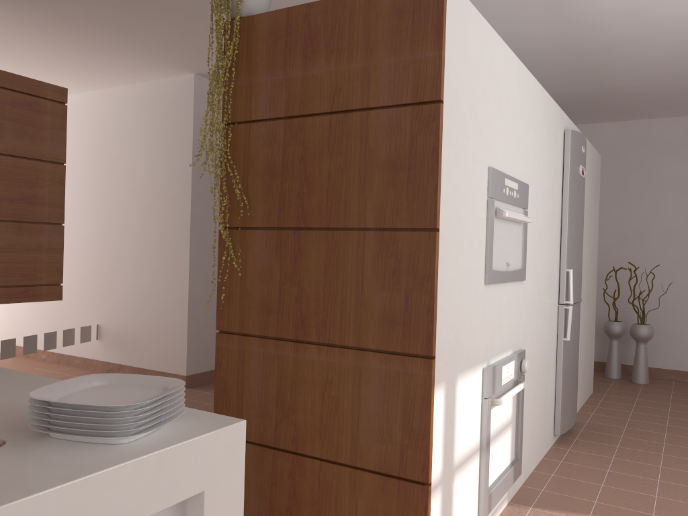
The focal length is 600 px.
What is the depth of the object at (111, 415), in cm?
105.3
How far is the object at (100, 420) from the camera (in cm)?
105.3
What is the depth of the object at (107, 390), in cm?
105.2
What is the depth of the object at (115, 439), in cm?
105.3
